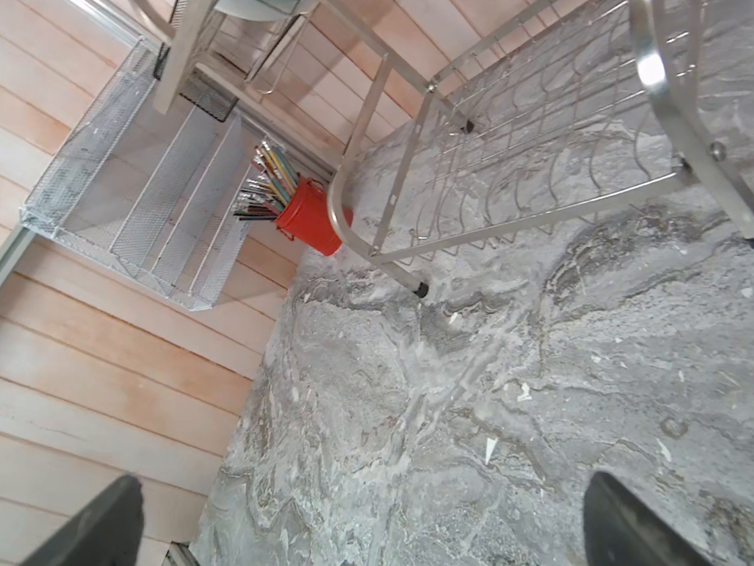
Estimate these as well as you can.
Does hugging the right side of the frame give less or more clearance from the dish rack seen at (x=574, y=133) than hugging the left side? Less.
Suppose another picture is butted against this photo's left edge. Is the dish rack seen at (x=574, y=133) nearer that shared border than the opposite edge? No.
